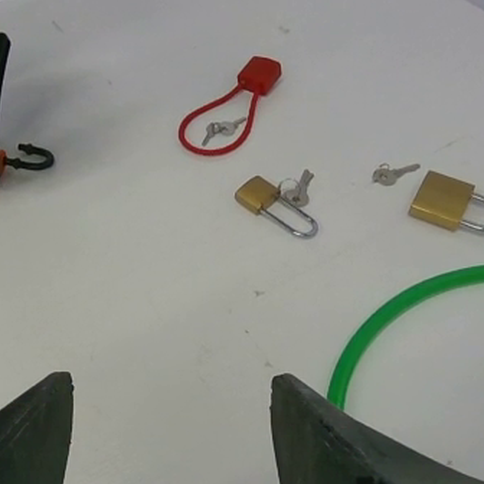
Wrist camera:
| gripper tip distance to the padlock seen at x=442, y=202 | 38.5 centimeters |
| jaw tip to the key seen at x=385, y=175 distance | 40.9 centimeters |
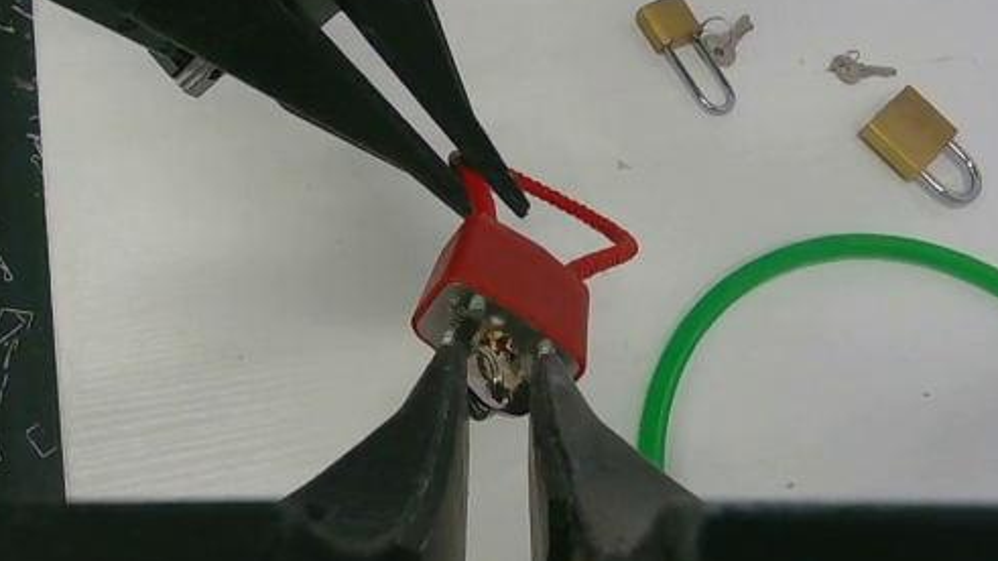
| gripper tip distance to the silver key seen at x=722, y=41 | 35.4 centimeters |
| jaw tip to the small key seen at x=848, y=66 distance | 40.1 centimeters |
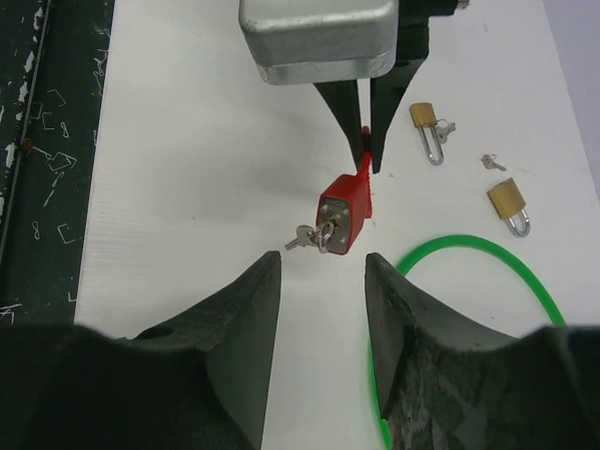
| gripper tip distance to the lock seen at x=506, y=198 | 39.3 centimeters |
